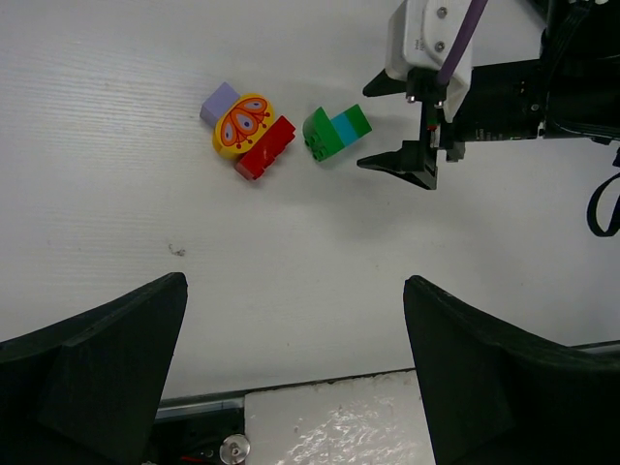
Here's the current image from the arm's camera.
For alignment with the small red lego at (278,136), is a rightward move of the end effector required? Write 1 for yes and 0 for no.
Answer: 0
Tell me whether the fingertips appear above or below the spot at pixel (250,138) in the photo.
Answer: below
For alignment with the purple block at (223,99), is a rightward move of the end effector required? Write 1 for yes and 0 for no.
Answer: 0
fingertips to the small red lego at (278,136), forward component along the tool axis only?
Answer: roughly 21.9 centimetres
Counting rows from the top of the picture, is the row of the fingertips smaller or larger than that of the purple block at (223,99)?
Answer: larger
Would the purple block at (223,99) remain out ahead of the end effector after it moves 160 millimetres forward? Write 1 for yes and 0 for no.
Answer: 1
